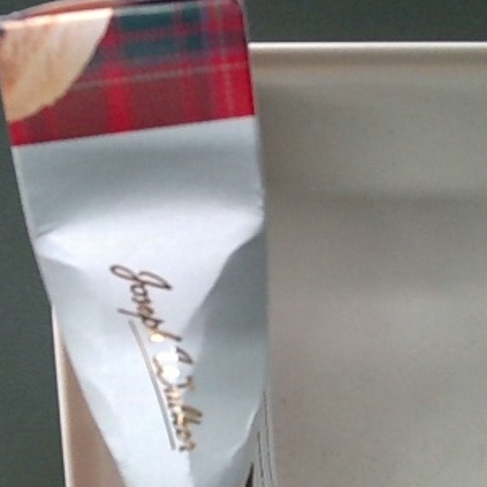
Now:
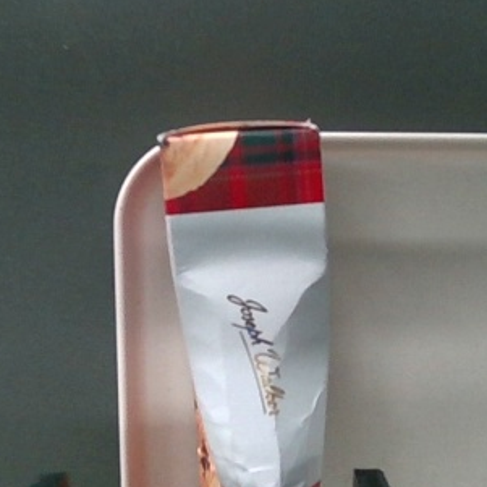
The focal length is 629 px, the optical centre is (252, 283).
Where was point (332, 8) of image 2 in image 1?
out of view
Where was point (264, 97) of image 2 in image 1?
hidden
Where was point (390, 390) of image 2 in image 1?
[374, 350]
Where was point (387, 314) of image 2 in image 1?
[369, 262]
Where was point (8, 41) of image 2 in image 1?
out of view
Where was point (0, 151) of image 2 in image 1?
out of view
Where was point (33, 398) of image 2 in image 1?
out of view
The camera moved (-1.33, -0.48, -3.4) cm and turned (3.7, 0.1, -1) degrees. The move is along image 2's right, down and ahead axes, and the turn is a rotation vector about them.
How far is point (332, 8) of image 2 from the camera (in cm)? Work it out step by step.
Same point in image 1: out of view, so can't triangulate
Estimated depth: about 22.4 cm
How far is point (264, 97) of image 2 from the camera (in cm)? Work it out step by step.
Same point in image 1: hidden, so can't triangulate
Estimated depth: about 22.6 cm
